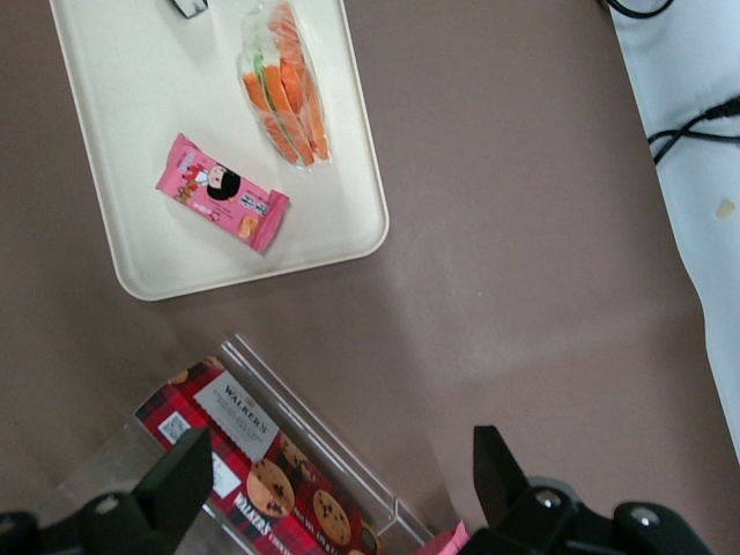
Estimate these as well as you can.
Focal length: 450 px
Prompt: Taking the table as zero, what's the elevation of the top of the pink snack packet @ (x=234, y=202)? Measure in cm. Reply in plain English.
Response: Its top is 3.7 centimeters up.

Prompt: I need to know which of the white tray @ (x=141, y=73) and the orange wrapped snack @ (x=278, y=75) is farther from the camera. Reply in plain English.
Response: The white tray, by depth.

